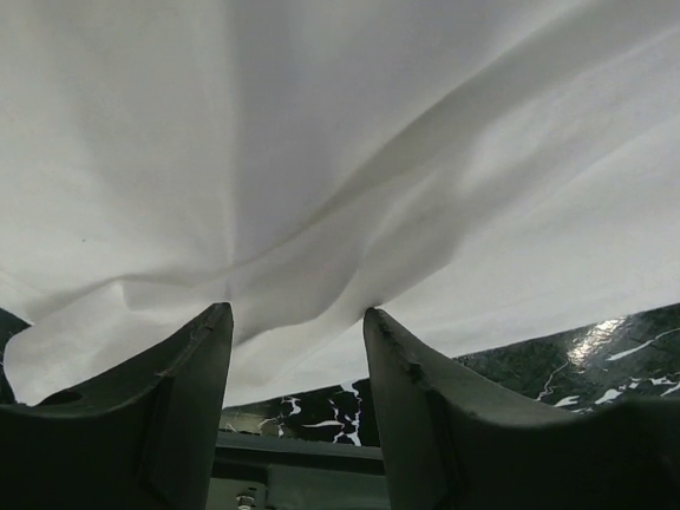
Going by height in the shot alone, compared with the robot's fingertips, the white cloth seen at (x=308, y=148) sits higher.
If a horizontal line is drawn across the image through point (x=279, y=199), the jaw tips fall below it.
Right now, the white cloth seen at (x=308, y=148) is 5 centimetres from the gripper tips.
